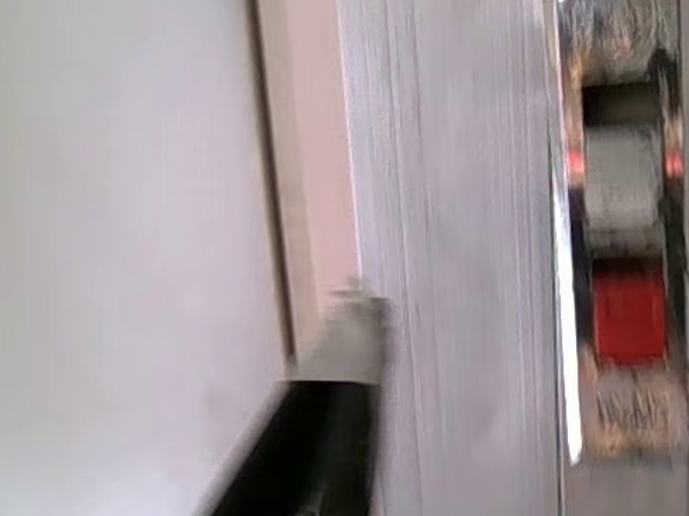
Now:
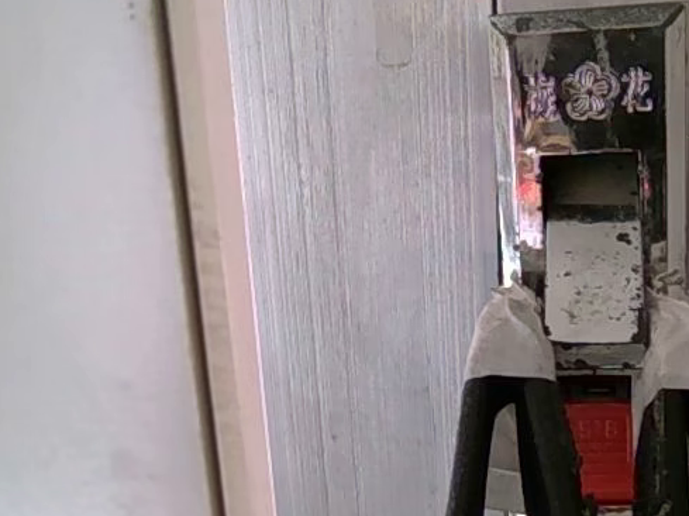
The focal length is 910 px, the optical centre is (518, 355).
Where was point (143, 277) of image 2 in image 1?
[233, 233]
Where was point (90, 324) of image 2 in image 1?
[187, 277]
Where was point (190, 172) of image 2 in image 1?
[276, 137]
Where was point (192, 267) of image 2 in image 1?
[277, 224]
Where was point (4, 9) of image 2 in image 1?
out of view
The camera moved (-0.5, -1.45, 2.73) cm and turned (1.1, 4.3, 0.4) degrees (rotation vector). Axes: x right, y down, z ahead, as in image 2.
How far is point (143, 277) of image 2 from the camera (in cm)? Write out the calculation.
Same point in image 1: (233, 233)
Lens distortion: small
Corrected for the turn = (233, 233) rotated by (-1.1, -4.3, -0.4) degrees = (156, 250)
Shift in y = 250 - 277 = -27 px
Pixels from centre = 250 - 355 = -105 px
Depth = (focal length × move down - pixels from centre × move ahead) / shift = (910 × (-1.45) - (-105) × 2.73) / (-27) = (-1319.5 - (-286.65)) / (-27) = -1032.85 / (-27) = 38.3 cm
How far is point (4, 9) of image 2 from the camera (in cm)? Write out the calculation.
Same point in image 1: out of view, so can't triangulate
Depth by eye ≈ 34.9 cm
